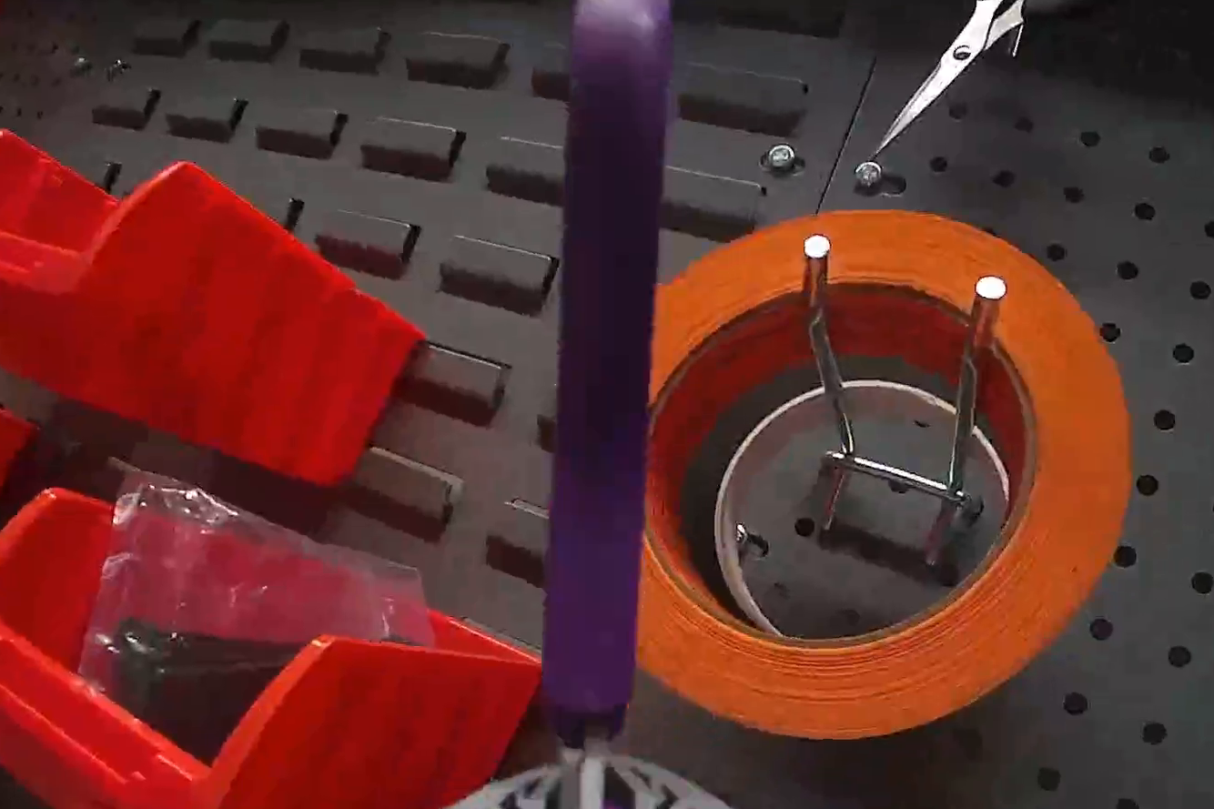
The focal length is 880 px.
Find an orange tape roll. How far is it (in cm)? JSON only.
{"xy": [733, 334], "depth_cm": 19.9}
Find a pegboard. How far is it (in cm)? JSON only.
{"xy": [337, 26], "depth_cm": 44.3}
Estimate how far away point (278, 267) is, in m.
0.285
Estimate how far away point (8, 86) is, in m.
0.542
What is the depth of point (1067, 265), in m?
0.301
